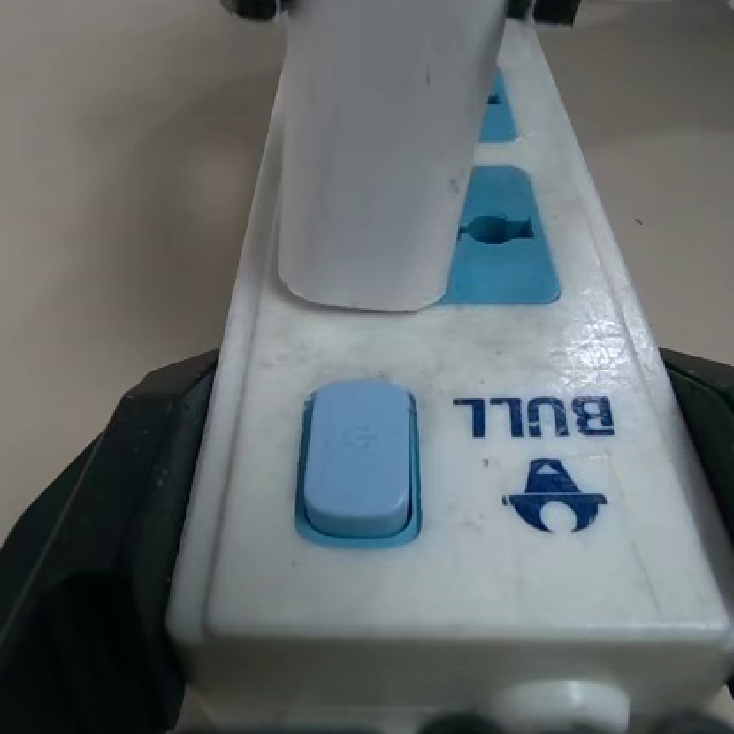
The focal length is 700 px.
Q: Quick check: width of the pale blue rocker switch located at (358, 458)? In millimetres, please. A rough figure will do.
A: 12 mm
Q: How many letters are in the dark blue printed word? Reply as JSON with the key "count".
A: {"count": 4}
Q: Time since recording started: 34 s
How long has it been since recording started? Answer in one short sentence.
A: It has been 34 seconds since recording started.
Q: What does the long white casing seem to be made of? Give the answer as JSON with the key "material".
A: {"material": "plastic"}
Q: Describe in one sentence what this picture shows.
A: A white power strip with blue sockets and a pale blue switch sits between black gripper fingers, with a white block-shaped item standing over its sockets.
